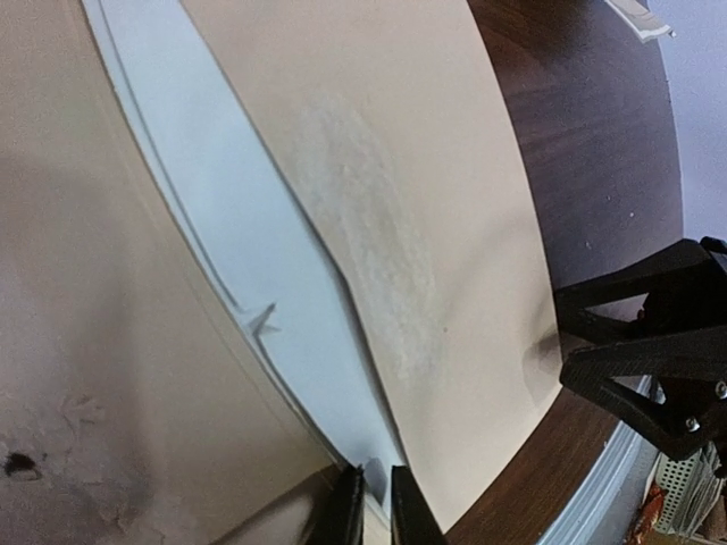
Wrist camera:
Does point column 653, row 455 sit beyond the 100 cm mark from the camera? Answer yes or no.
No
Depth comparison between point column 657, row 218 and point column 503, row 128: which is farther?
point column 657, row 218
Based on this photo, what's the distance between point column 416, row 309 and point column 503, row 128, in cm? Roughly is fine.
7
Ranking point column 416, row 309 and point column 503, row 43 by distance from the camera, which comes out farther?
point column 503, row 43
How far away from the viewer does point column 694, row 204 sit, in cm? Roughly is fine.
46
